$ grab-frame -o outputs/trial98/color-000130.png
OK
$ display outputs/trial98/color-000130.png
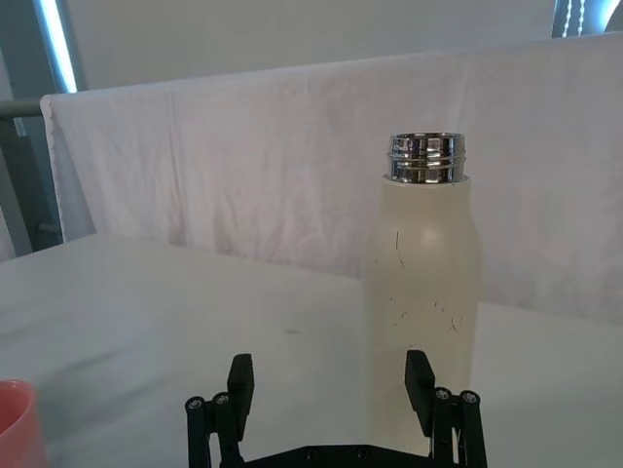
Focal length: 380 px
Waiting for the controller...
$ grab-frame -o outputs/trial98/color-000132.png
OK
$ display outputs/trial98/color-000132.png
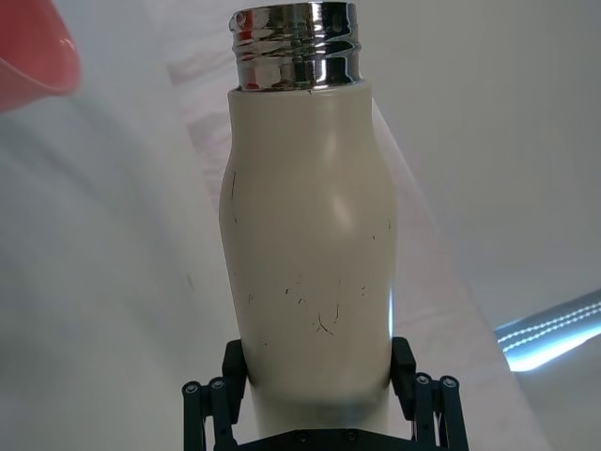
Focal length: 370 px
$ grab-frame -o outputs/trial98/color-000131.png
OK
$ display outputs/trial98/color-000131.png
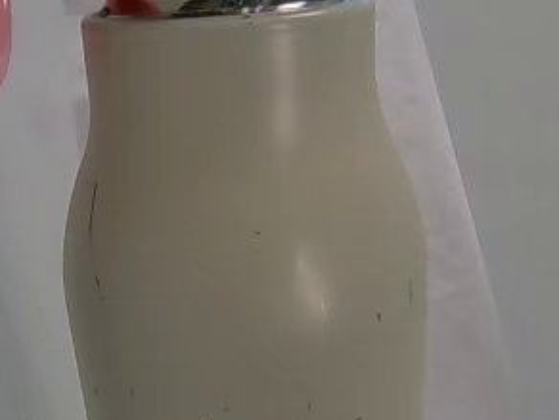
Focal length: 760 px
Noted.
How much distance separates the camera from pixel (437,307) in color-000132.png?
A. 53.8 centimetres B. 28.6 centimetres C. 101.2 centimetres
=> A.
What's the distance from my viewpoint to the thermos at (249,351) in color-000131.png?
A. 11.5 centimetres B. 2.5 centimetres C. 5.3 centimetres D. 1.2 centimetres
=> A.
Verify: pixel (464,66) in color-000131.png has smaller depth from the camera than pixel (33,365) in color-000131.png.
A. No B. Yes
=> A.
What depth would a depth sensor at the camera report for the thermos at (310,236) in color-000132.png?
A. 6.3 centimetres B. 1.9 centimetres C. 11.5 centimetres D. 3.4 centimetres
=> C.
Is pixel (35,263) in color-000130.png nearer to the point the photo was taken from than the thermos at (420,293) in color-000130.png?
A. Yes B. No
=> B.
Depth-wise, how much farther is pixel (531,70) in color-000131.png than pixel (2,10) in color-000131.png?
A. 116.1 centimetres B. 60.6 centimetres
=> B.
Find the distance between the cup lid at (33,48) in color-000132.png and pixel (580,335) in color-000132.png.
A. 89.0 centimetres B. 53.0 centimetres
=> A.
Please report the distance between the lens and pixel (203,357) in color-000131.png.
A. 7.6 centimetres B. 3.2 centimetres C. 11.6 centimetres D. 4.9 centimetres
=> C.
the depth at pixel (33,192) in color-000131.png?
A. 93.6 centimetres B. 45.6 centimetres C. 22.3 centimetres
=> B.
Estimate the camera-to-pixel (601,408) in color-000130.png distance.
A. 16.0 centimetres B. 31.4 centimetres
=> B.
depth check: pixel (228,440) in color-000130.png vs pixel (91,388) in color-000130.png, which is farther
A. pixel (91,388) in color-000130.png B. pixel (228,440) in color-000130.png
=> A.
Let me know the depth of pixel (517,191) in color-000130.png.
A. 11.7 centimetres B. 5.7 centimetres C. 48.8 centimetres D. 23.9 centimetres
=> C.
